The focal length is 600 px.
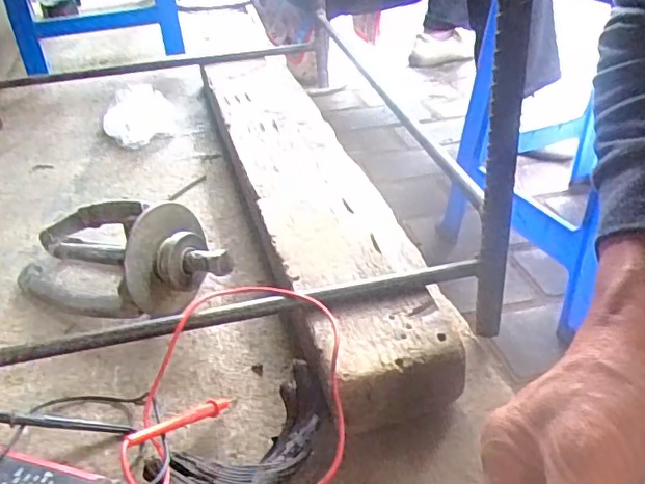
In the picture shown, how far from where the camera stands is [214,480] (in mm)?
367

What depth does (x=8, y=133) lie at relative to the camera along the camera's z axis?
92.1cm

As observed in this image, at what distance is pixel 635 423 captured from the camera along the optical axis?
0.249 m

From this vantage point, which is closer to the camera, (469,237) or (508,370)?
(508,370)

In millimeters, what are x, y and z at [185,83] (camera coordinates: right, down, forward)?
(-252, -292, 1098)

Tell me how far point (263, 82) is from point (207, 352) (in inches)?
20.55

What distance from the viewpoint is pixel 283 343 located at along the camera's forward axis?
0.490m

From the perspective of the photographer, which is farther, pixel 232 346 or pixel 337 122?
pixel 337 122

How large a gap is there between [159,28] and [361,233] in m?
0.848

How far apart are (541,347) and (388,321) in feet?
1.310

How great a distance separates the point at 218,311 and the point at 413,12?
145.2 centimetres

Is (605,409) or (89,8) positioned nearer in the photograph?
(605,409)

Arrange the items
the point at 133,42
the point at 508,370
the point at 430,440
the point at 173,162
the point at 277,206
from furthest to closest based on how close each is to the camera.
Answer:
the point at 133,42
the point at 173,162
the point at 508,370
the point at 277,206
the point at 430,440

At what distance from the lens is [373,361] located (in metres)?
0.385

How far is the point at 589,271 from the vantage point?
696mm

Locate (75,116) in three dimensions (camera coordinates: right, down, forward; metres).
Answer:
(-0.408, -0.207, 0.985)

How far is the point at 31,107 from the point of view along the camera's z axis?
1.035m

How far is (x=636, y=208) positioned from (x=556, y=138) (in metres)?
0.751

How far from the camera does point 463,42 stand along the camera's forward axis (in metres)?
1.768

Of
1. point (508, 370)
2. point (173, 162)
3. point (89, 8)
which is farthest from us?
point (89, 8)

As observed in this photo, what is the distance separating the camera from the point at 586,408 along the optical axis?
0.843 ft

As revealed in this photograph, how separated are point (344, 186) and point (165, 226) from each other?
0.188 metres

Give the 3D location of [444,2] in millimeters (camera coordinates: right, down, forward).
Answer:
(326, -641, 1599)
